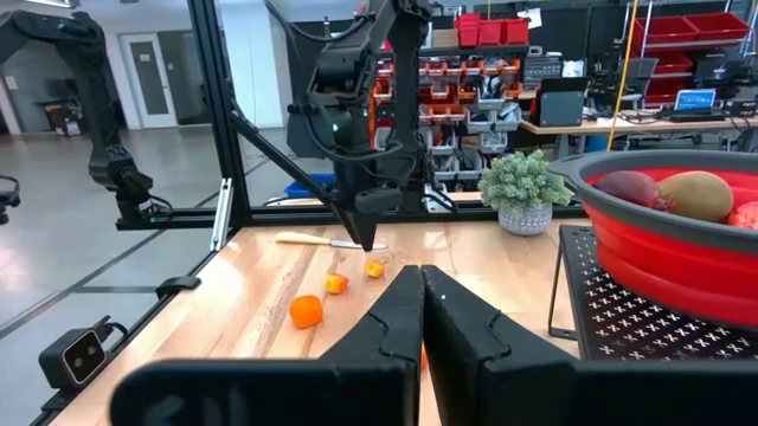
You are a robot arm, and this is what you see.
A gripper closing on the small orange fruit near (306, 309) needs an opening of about 4.2 cm.
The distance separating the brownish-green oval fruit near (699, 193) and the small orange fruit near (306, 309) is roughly 41.0 cm.
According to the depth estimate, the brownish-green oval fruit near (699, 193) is 28.1 cm from the camera.
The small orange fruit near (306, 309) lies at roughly 48.3 cm from the camera.
